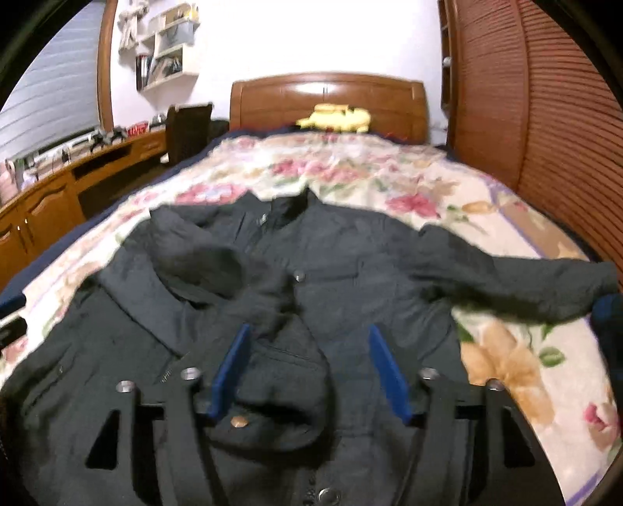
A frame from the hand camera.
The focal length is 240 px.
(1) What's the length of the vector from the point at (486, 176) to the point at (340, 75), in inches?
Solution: 49 inches
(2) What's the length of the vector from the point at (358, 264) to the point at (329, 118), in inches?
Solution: 50 inches
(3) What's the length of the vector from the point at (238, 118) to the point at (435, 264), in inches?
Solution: 67 inches
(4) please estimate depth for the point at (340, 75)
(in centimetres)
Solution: 124 centimetres
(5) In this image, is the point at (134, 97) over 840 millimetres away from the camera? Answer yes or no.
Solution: Yes
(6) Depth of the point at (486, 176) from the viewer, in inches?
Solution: 22 inches
